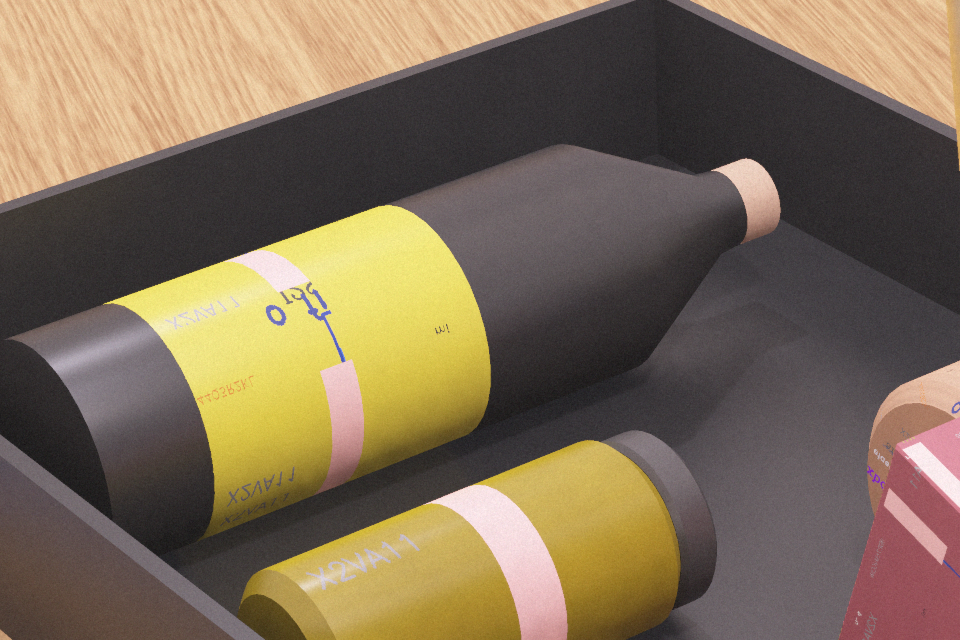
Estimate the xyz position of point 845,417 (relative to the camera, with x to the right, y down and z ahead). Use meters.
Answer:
(0.133, 0.035, 1.417)

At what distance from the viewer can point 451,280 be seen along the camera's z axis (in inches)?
53.60

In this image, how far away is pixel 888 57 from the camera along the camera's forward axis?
1.699m

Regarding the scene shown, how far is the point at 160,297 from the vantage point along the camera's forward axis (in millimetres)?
1333

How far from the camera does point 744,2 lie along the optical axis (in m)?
1.758

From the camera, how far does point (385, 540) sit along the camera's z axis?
48.36 inches

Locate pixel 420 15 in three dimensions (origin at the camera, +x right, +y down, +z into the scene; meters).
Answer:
(-0.027, -0.138, 1.760)

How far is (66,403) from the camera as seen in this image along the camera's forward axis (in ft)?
4.248

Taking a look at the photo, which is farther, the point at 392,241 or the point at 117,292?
the point at 117,292

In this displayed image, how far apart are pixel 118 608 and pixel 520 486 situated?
13.5cm

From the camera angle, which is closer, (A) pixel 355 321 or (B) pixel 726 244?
(A) pixel 355 321

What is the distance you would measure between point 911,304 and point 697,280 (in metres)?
0.101

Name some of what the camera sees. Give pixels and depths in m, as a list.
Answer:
- jar (510,557): 1.232 m

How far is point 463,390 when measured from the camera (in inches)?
53.80

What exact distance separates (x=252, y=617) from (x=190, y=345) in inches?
4.88

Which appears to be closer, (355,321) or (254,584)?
(254,584)

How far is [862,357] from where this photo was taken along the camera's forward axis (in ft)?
4.776

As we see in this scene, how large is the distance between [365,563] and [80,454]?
13.0 centimetres
